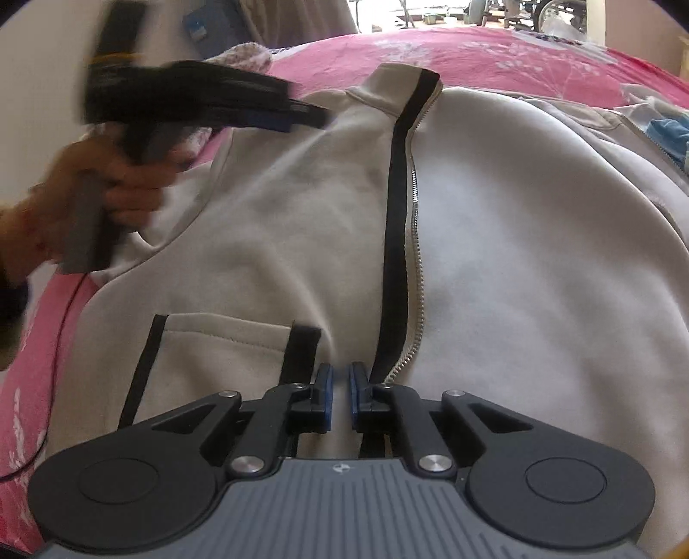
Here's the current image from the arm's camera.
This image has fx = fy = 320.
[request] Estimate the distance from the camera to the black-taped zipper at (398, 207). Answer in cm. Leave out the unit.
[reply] 19.4
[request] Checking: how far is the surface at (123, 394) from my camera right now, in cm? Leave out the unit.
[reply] 16.4
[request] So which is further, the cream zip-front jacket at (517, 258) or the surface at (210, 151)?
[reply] surface at (210, 151)
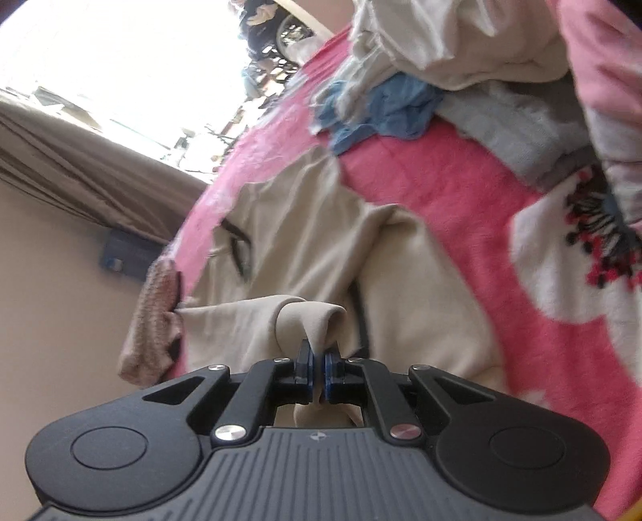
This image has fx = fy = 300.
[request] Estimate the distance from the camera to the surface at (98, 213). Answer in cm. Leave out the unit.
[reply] 142.1
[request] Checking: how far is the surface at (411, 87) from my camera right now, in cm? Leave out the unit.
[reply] 27.4
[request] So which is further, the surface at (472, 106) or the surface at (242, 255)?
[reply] surface at (242, 255)
